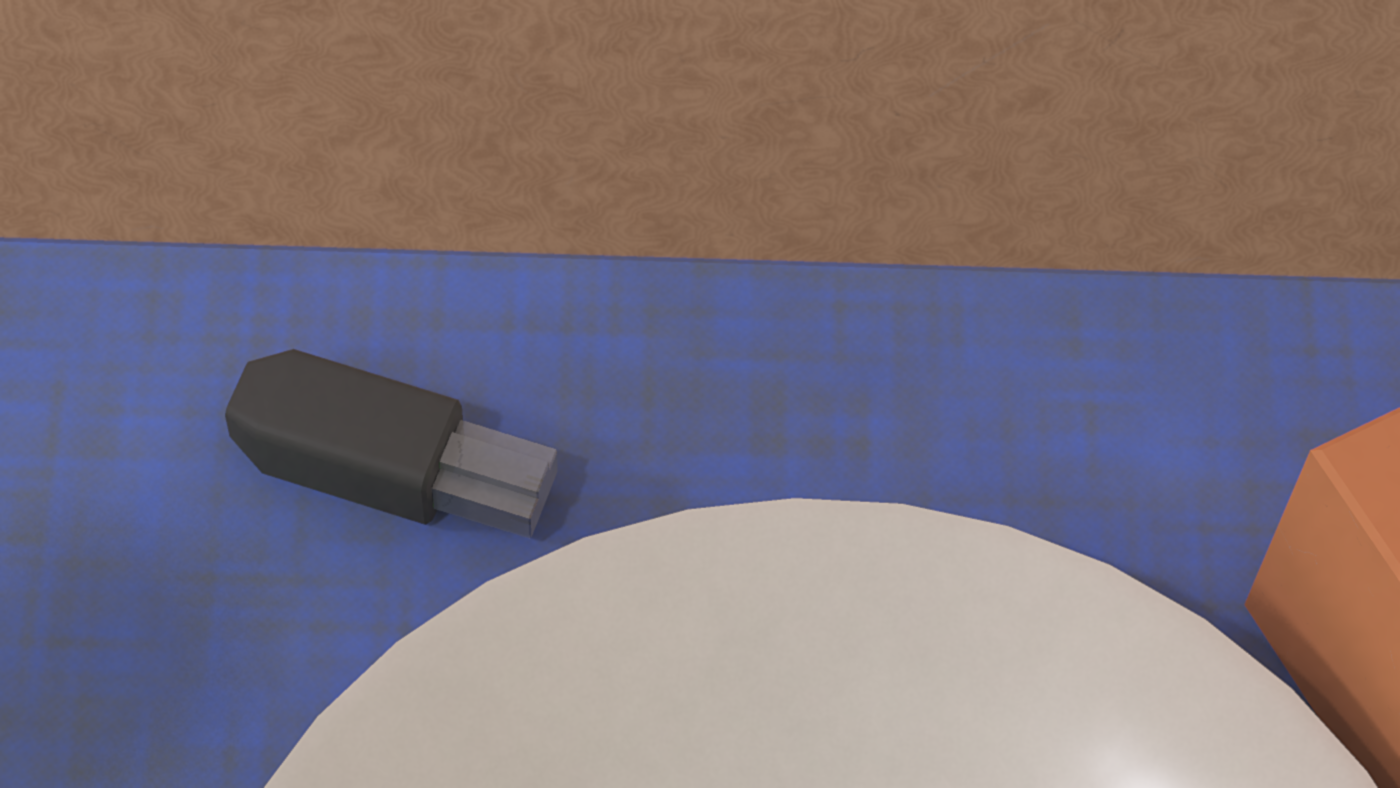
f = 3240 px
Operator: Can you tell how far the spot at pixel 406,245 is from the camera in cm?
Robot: 112.1 cm
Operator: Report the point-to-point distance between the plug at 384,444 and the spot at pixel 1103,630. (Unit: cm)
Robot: 10.4 cm
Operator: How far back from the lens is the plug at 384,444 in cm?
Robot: 45.8 cm
